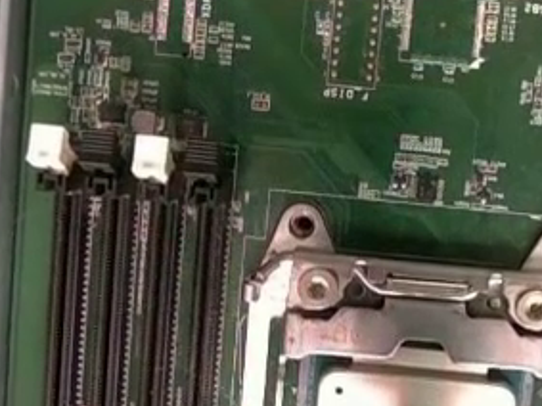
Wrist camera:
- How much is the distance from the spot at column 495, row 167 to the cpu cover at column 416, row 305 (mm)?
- 34 millimetres.
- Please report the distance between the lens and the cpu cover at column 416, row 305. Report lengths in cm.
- 15.7 centimetres.
